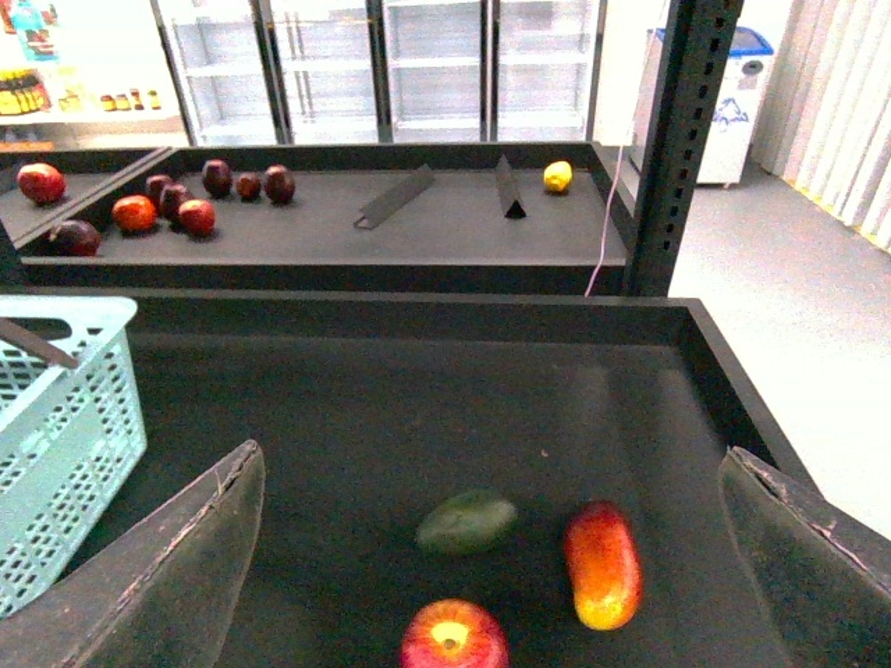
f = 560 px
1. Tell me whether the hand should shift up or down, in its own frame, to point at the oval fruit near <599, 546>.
down
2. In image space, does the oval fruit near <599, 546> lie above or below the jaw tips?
below
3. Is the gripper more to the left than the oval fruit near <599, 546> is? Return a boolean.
true
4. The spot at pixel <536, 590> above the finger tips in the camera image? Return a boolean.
false
